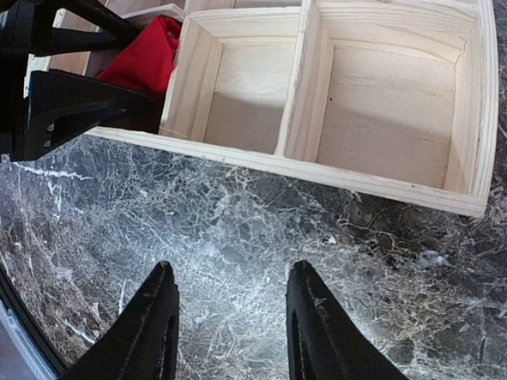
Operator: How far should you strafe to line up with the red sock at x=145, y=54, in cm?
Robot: left: 5
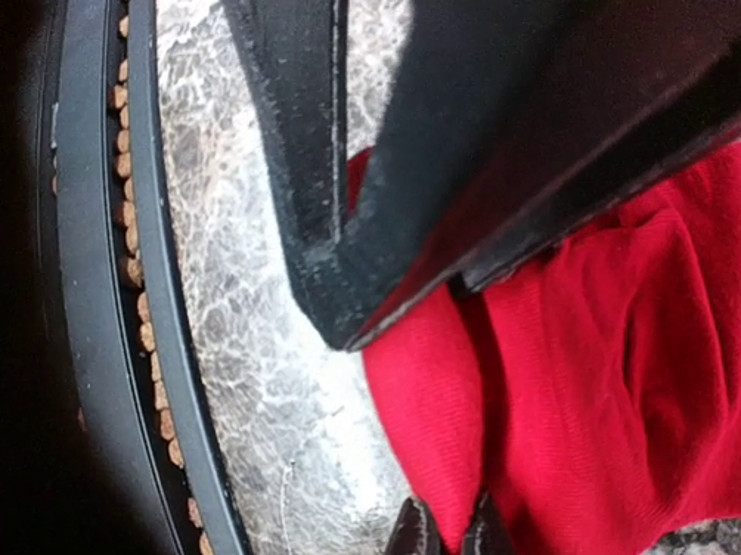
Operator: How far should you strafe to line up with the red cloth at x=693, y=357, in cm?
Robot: right: 5
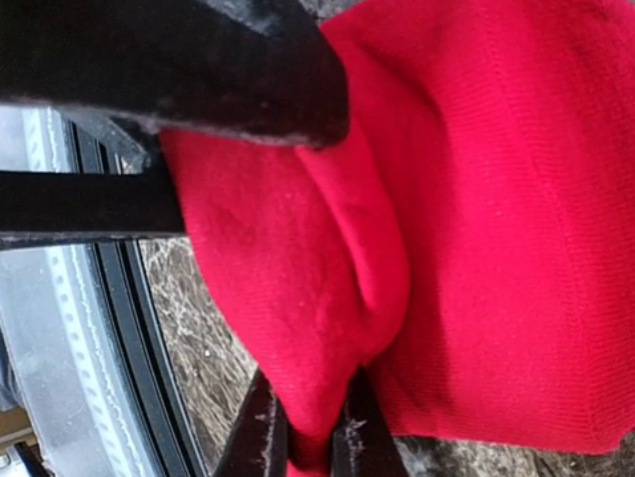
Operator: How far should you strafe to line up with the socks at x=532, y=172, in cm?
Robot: right: 3
